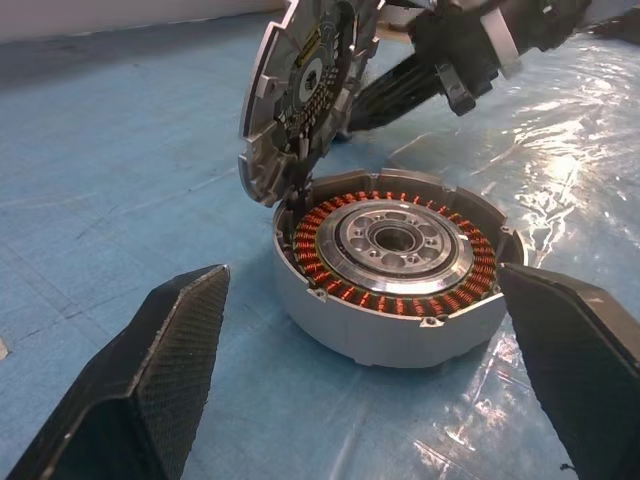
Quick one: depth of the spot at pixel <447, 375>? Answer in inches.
Roughly 5.3 inches.

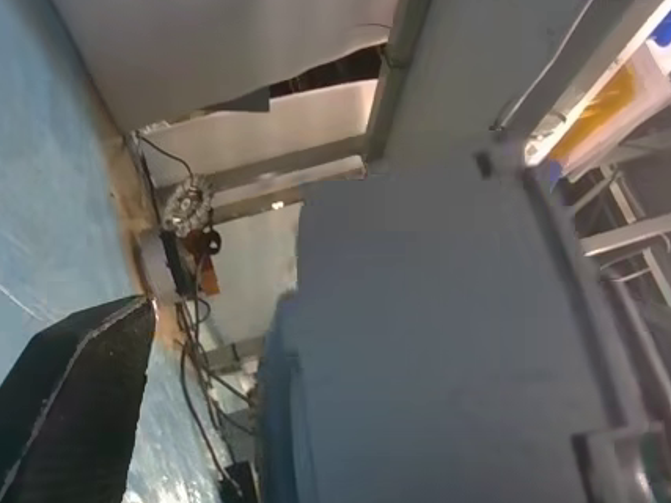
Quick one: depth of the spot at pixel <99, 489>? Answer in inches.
Roughly 3.1 inches.

